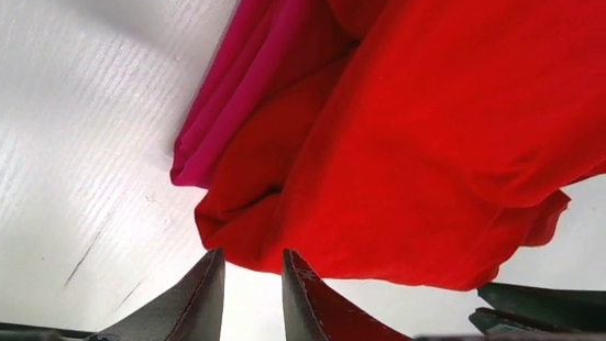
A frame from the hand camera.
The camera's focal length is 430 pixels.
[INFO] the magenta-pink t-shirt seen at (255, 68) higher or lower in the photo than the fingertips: higher
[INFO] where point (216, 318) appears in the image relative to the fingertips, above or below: below
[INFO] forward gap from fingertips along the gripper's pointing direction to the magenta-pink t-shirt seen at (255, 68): 58 millimetres
